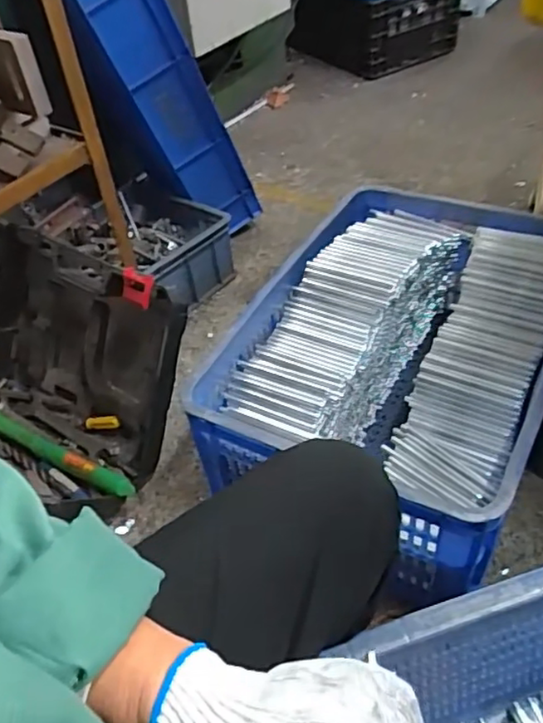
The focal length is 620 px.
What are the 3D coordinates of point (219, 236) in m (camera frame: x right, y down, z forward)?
(-0.106, -0.254, 1.274)

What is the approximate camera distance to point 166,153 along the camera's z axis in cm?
123.5

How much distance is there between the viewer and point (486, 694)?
50.0 centimetres

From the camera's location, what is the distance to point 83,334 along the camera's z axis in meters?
1.010

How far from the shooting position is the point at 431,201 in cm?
108.8

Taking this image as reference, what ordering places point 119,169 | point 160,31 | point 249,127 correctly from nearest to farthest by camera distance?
1. point 160,31
2. point 119,169
3. point 249,127

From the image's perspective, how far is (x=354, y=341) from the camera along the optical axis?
0.918m

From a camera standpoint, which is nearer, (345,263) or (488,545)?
(488,545)

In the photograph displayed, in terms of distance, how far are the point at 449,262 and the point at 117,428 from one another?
0.636 meters

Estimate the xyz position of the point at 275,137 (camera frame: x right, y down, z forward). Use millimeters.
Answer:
(11, -641, 1789)

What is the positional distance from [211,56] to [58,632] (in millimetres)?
1559

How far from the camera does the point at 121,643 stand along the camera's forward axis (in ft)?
0.956

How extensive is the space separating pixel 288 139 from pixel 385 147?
0.978 feet

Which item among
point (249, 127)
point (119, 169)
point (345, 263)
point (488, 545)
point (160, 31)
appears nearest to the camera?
point (488, 545)

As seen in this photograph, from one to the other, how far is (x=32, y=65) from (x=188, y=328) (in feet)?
1.762

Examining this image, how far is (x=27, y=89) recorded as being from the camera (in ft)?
2.818

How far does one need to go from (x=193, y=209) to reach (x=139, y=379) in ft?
1.542

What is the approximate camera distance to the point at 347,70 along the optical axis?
6.688 ft

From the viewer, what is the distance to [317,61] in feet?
6.626

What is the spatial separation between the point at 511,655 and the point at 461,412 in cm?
42.7

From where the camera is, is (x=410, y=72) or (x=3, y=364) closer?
(x=3, y=364)

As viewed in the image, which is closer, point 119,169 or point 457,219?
point 457,219

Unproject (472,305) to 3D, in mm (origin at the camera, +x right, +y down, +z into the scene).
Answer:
(309, -86, 956)
